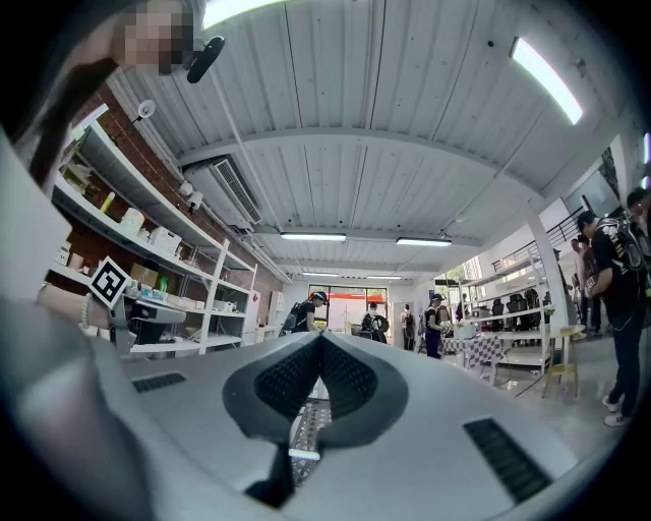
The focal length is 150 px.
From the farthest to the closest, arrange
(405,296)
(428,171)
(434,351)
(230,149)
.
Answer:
(405,296)
(434,351)
(428,171)
(230,149)

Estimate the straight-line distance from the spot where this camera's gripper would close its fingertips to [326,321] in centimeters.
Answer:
607.1

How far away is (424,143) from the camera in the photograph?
47.93 inches

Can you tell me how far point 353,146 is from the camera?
153.5 cm

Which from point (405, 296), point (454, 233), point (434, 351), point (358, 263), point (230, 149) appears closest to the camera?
point (230, 149)

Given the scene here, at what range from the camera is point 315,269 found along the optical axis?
525.2 centimetres

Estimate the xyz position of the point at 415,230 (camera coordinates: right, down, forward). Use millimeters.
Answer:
(1957, -531, 2933)

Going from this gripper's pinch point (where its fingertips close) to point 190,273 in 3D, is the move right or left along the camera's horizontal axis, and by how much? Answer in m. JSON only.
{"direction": "left", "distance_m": 1.633}

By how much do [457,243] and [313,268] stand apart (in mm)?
4010

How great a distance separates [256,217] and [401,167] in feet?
7.792

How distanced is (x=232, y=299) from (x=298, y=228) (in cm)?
195.3

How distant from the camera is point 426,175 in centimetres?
172.0

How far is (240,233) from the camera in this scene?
9.933 feet

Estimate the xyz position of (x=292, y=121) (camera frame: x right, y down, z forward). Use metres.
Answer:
(-0.322, -1.420, 1.303)

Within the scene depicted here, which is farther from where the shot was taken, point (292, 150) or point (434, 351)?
point (434, 351)

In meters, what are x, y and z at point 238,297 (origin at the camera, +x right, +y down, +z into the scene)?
(-1.603, 0.800, 2.653)

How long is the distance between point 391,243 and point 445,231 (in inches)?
49.35

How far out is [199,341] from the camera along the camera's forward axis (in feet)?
4.581

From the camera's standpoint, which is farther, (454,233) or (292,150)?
(454,233)

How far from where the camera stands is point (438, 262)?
421.5 cm

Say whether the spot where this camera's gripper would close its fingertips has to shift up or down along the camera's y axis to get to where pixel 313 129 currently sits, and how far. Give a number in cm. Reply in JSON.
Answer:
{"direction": "up", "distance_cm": 136.8}

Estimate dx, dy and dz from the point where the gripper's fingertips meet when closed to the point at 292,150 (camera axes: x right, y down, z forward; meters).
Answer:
(-0.363, -1.339, 1.530)

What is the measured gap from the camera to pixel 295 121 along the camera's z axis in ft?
4.281

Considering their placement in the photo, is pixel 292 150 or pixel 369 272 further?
pixel 369 272

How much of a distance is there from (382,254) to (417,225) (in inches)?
59.14

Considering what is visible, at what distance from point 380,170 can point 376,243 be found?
2.065m

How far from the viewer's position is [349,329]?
2.472 meters
